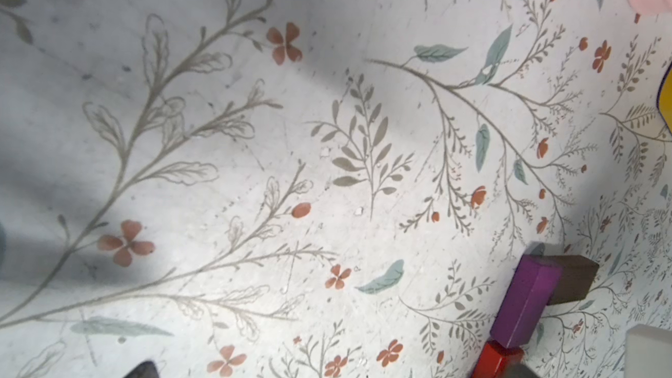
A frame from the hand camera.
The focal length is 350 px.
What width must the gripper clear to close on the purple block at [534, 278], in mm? 26 mm or so.
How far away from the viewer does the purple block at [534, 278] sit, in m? It's about 0.220 m away.
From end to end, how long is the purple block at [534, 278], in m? 0.059 m.
